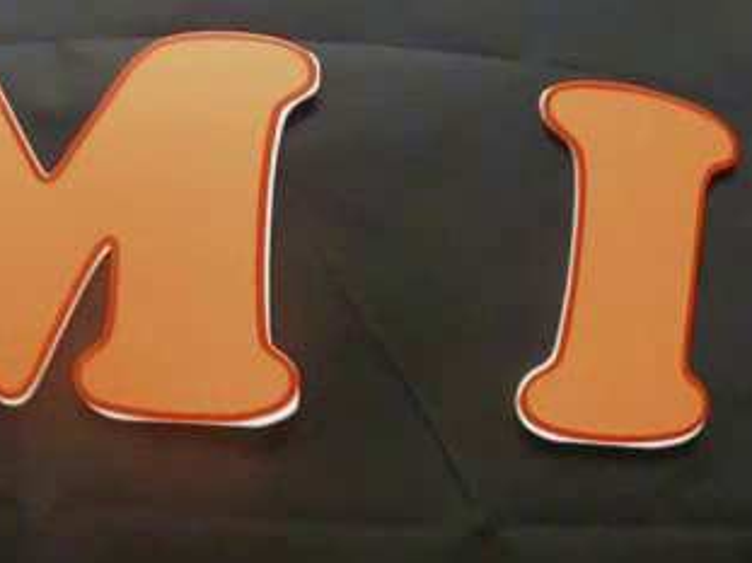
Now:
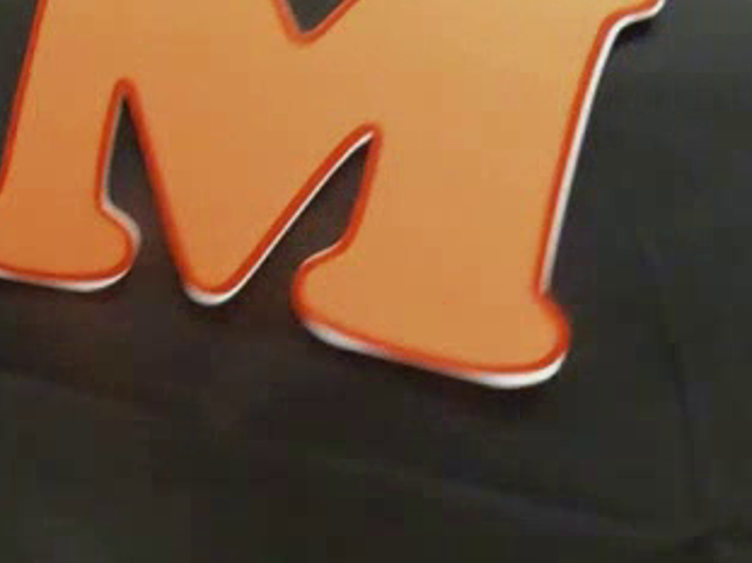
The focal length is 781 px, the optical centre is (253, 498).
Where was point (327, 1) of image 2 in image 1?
[62, 144]
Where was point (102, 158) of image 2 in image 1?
out of view
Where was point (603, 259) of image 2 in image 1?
[313, 305]
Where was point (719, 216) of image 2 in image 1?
[408, 247]
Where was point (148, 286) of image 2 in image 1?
out of view
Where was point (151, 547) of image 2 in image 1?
out of view
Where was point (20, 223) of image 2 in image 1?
out of view
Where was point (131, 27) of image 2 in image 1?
out of view
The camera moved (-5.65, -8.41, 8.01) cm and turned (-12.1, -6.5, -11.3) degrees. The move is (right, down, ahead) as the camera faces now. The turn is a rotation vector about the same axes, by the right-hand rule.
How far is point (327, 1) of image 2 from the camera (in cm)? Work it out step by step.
In image 1: (62, 144)
Lens distortion: too large to triangulate
Depth by eye: about 33.3 cm
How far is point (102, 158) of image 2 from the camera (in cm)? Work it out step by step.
In image 1: out of view, so can't triangulate
Depth by eye: about 39.2 cm
